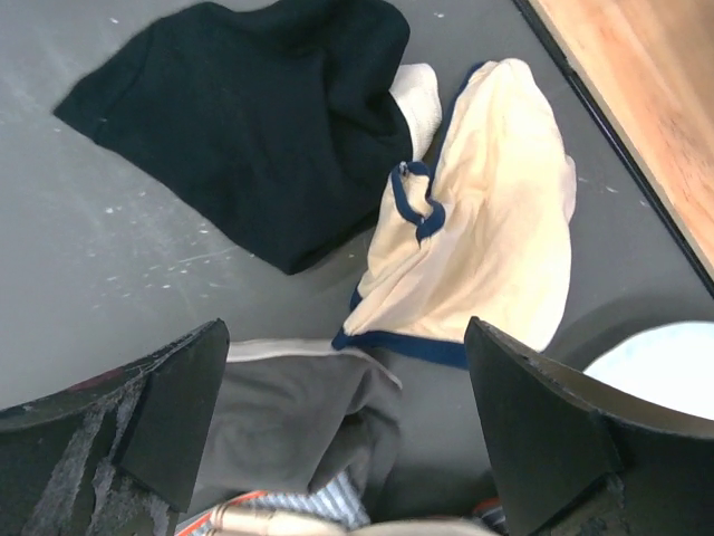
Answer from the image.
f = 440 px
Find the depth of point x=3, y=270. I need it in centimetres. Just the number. 26.0
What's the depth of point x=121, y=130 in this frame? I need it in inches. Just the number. 9.8
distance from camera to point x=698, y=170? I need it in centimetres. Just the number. 29.2
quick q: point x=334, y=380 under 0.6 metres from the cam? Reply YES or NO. YES
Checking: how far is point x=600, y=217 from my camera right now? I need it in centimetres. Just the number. 30.1
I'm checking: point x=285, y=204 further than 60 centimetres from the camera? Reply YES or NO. NO
